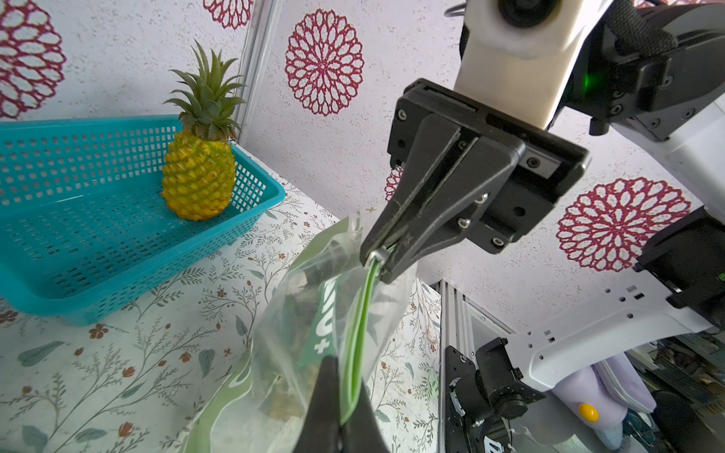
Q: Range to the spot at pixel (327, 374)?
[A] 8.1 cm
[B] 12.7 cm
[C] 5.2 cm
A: A
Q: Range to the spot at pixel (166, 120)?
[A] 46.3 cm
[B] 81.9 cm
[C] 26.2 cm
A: A
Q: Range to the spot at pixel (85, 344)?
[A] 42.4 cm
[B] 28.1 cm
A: B
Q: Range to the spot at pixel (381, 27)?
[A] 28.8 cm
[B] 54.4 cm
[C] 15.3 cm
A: B
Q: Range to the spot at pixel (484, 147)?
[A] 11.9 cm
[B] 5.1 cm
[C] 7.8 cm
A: A
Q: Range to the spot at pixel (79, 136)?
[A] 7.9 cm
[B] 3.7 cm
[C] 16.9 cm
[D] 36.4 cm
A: D
